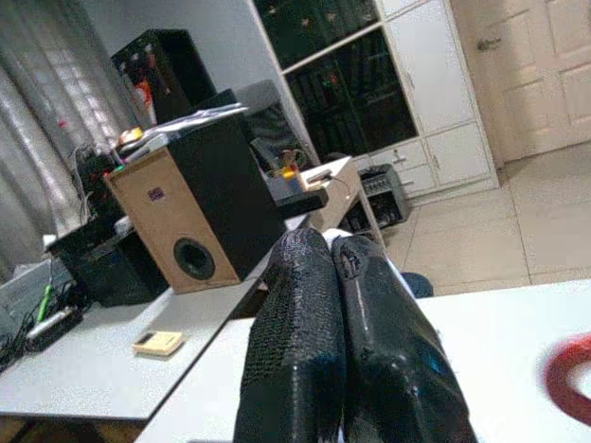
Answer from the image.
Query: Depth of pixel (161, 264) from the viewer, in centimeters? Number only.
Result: 91.7
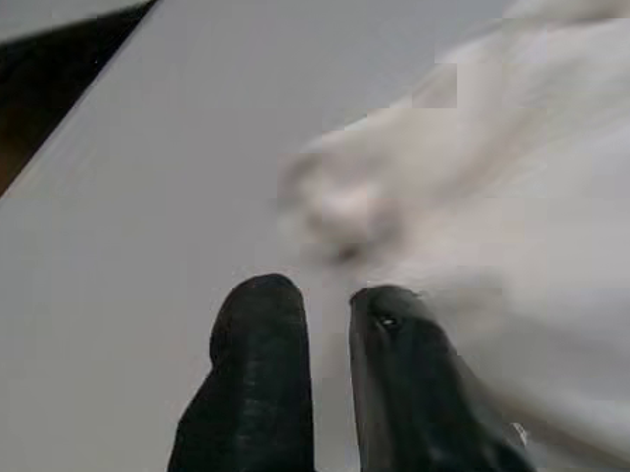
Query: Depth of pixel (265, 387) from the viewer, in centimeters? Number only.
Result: 6.6
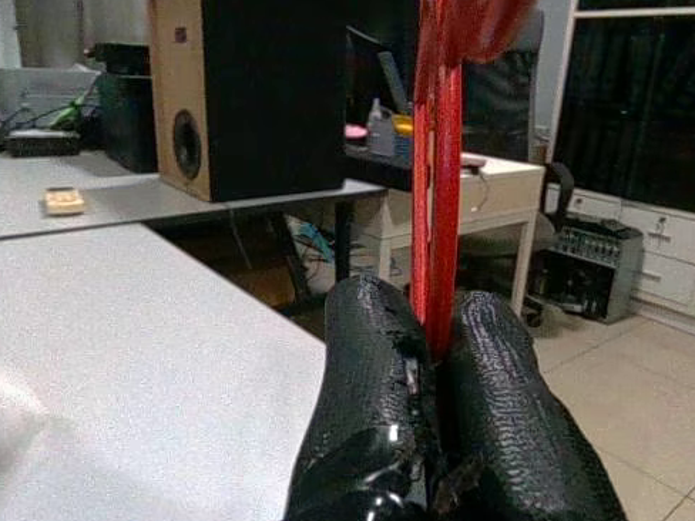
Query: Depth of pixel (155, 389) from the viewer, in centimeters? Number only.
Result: 41.8
